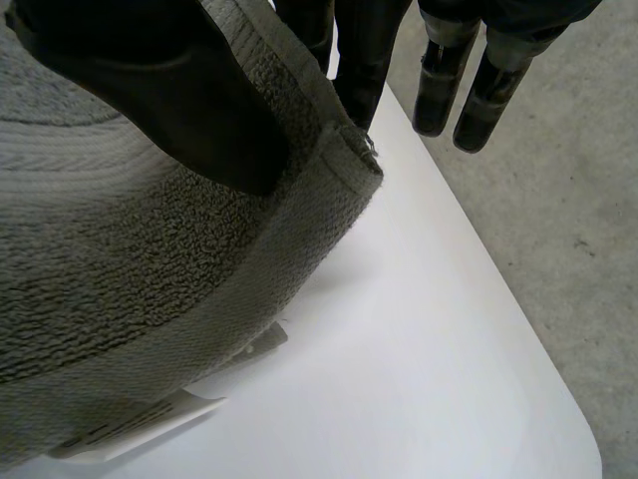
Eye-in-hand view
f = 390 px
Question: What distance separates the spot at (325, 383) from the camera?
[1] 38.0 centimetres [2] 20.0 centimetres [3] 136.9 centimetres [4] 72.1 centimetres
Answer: 2

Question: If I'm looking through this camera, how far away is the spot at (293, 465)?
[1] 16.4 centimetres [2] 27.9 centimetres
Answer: 1

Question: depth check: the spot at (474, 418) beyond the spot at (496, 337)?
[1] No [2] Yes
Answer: 1

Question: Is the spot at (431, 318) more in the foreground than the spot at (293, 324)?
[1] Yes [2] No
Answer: 2

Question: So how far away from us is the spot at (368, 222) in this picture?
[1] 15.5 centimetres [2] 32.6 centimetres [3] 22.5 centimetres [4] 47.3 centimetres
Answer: 2

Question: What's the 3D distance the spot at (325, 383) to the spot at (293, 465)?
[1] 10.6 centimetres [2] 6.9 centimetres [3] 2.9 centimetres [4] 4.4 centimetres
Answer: 4

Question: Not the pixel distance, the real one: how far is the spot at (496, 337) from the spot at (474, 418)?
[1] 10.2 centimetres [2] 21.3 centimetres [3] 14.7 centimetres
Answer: 3

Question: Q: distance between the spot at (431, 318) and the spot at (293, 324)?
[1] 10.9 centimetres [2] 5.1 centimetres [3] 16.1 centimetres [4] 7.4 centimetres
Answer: 3

